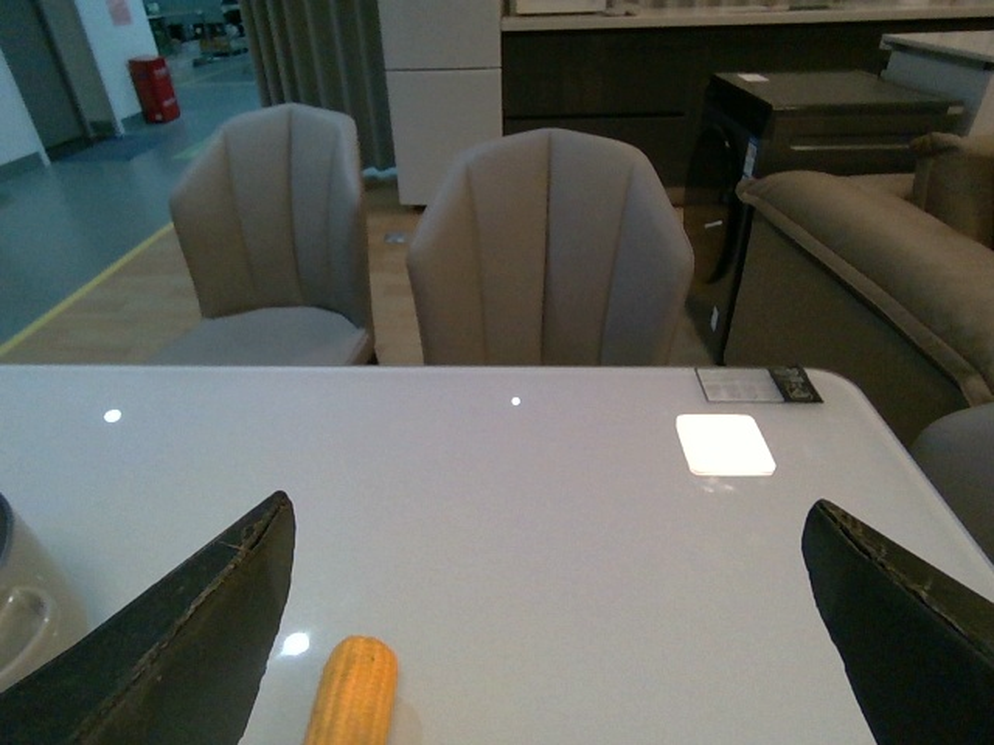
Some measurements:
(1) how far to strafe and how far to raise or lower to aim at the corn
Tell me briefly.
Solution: Just 97 mm to the left and 291 mm down.
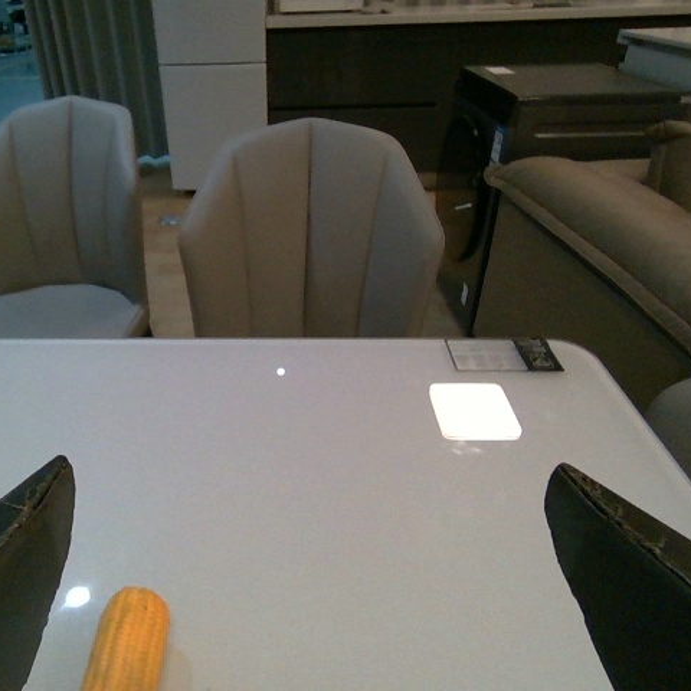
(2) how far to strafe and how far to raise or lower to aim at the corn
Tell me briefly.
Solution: Just 98 mm to the left and 292 mm down.
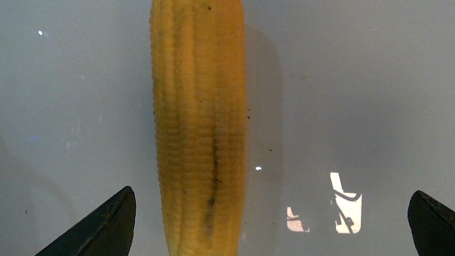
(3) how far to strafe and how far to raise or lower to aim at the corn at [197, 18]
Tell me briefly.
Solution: Just 30 mm to the left and 36 mm up.
